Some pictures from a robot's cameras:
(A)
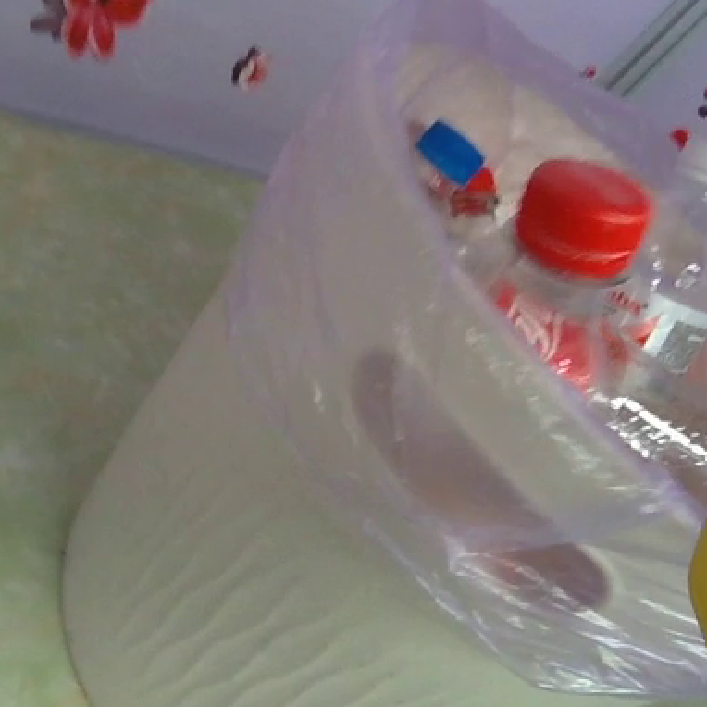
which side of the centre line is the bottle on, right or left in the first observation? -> right
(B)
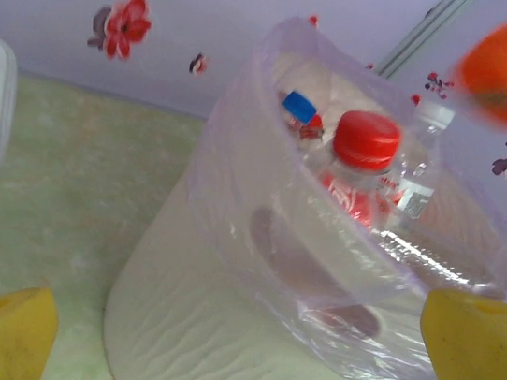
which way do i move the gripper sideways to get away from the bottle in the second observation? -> left
